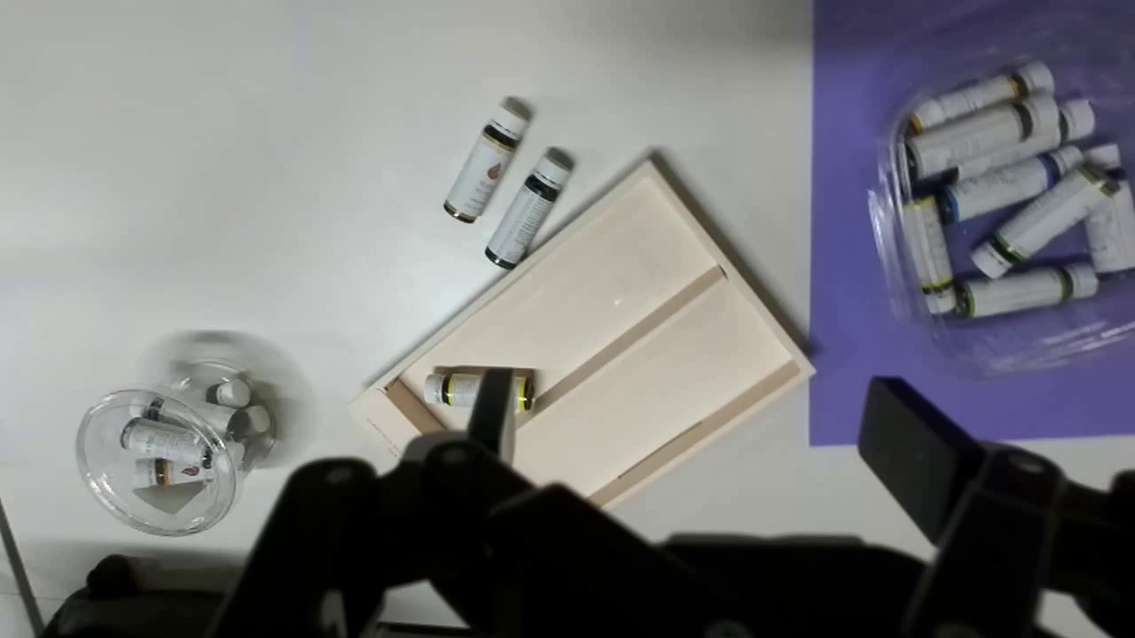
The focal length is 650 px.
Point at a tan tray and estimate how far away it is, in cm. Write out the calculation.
Pixel: (624, 313)
Edge pixels: (498, 283), (652, 478)
Apparent span = √((652 − 498)² + (478 − 283)²) = 248 px
Real span ≈ 18.6 cm
Depth = focal length × real span ÷ apparent span = 650 × 18.6 ÷ 248 = 48.8 cm
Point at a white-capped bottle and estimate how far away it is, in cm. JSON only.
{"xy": [498, 140], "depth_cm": 41.6}
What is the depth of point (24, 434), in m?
0.556
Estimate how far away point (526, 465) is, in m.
0.510
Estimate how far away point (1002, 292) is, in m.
0.400
